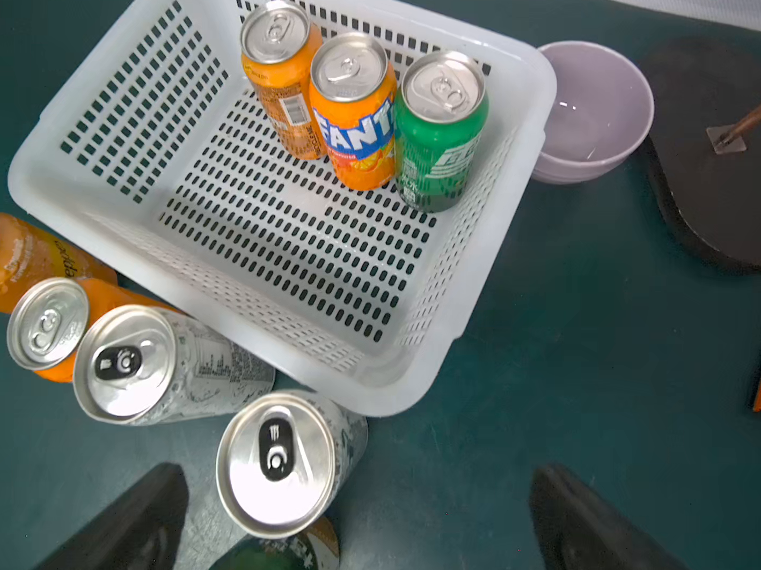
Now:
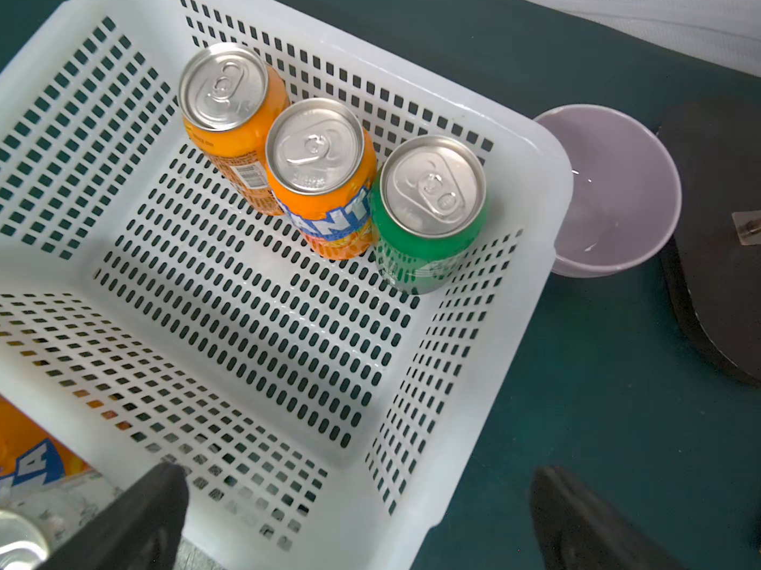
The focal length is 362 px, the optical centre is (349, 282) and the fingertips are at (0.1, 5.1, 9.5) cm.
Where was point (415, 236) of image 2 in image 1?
[431, 123]
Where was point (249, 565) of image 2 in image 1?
[311, 375]
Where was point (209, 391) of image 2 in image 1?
[261, 301]
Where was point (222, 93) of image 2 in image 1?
[274, 36]
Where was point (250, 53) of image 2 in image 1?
[295, 9]
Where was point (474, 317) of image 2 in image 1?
[481, 197]
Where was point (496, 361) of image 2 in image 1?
[499, 219]
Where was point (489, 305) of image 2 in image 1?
[492, 186]
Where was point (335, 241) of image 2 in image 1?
[364, 159]
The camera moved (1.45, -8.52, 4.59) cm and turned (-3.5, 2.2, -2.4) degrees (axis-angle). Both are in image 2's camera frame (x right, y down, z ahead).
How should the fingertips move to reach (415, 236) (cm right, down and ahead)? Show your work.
Match in image 1: (431, 123)
Lens distortion: small, but non-square pixels can throw off triangulation
Depth by eye: about 18.6 cm
Right of the camera: about 3.4 cm
Down from the camera: about -2.2 cm
Offset = (right, down, depth) - fingertips = (3.4, -2.2, 18.6) - (0.1, 5.1, 9.5) = (3.3, -7.3, 9.1) cm
Would the fingertips close on that exact spot? no
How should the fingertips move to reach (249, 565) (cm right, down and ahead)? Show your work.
Match in image 1: (311, 375)
Lens distortion: small
With the camera's turn undone = (311, 375) rotated by (3.5, -2.2, 2.4) degrees = (294, 350)
Shift in y = 350 - 565 = -215 px
Pixels from centre = 350 - 282 = 68 px
Depth = (focal length * move down - pixels from centre * move ahead) / shift = (362 * (-8.52) - 68 * 4.59) / (-215) = (-3084.24 - 312.12) / (-215) = -3396.36 / (-215) = 15.8 cm
Right of the camera: about -4.4 cm
Down from the camera: about 11.6 cm
Offset = (right, down, depth) - fingertips = (-4.4, 11.6, 15.8) - (0.1, 5.1, 9.5) = (-4.5, 6.5, 6.3) cm
Would the fingertips close on that exact spot? no
